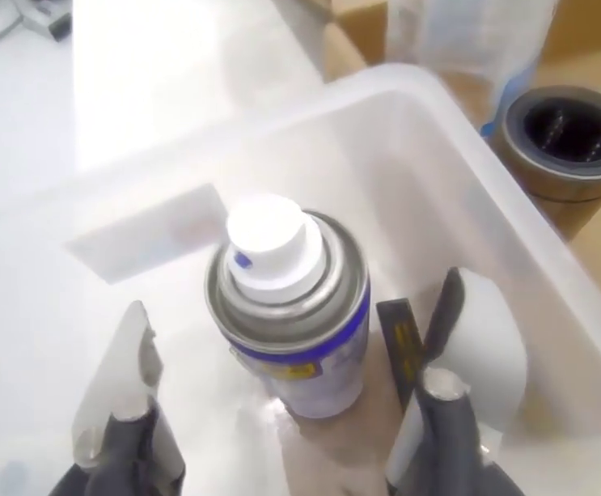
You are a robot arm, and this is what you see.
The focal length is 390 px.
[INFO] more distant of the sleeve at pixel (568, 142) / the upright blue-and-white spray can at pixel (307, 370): the sleeve
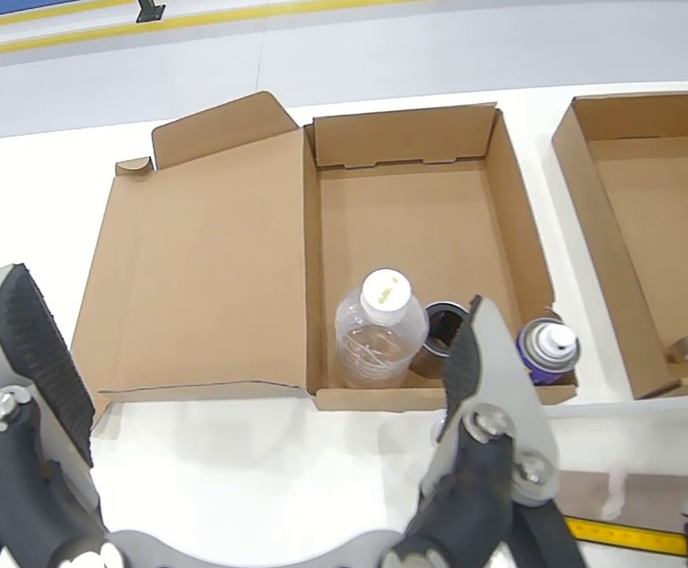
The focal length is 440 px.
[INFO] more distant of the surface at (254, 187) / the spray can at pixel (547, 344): the surface at (254, 187)
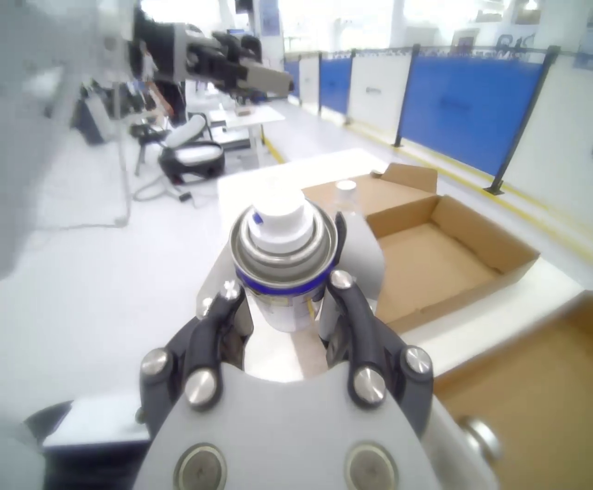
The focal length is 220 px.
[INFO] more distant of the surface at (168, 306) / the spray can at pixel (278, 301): the surface at (168, 306)
